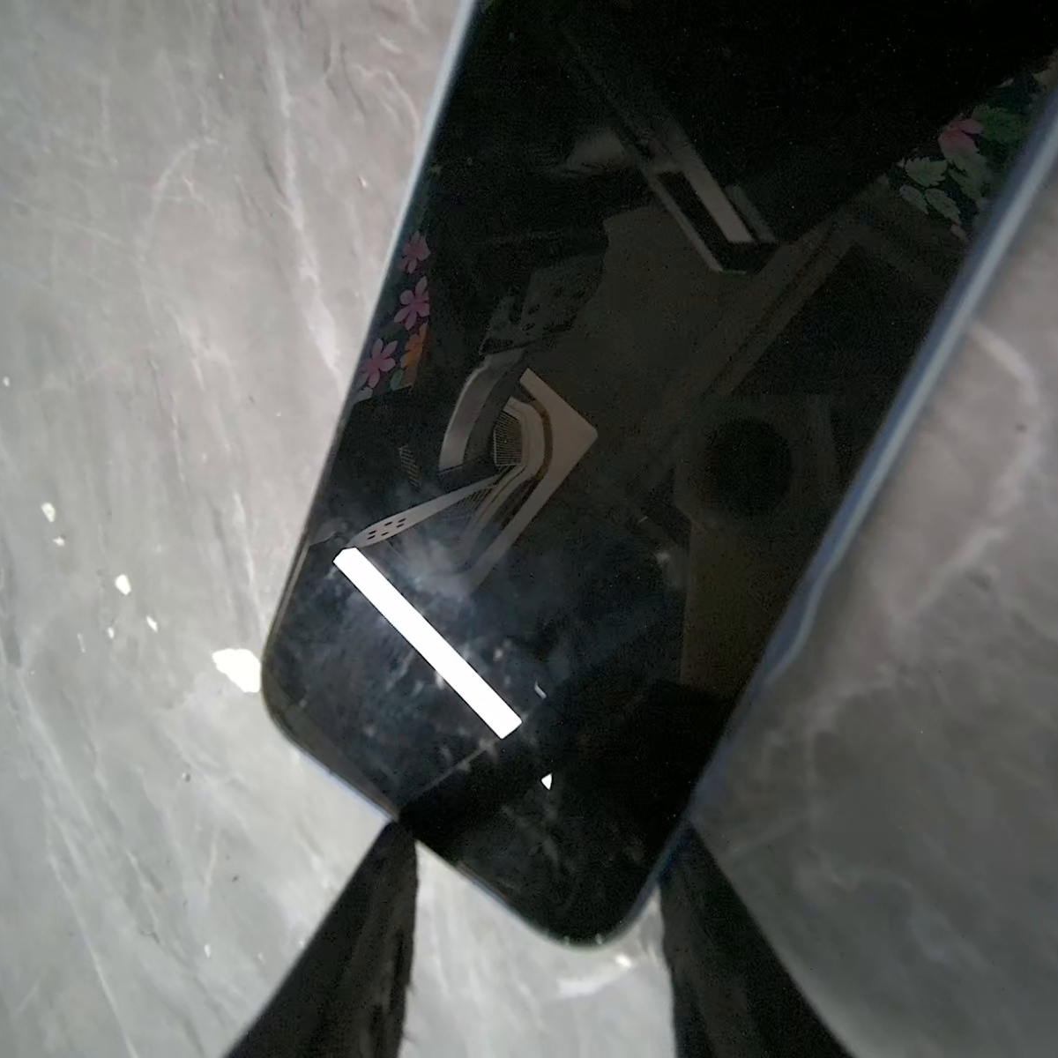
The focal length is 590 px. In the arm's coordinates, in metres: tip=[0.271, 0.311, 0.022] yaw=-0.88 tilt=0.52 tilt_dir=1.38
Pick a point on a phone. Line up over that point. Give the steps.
Phone: at (609, 460)
Where the gripper would land: (523, 850)
Offset right in the picture ≈ 0.014 m
Offset up in the picture ≈ 0.058 m
Picture right, in the arm's axes = (cos(yaw), sin(yaw)) = (cos(-0.88), sin(-0.88)) = (0.637, -0.771)
Picture up, in the arm's axes = (-sin(yaw), cos(yaw)) = (0.771, 0.637)
Move = offset right × picture right + offset up × picture up = 0.014 × (0.637, -0.771) + 0.058 × (0.771, 0.637) = (0.054, 0.026) m
New position = tip + move = (0.271, 0.311) + (0.054, 0.026) = (0.325, 0.337) m
Distance to move = √(0.054² + 0.026²) = 0.060 m
Already lined up (within 0.02 m)? 0.060 ≥ 0.02, so no
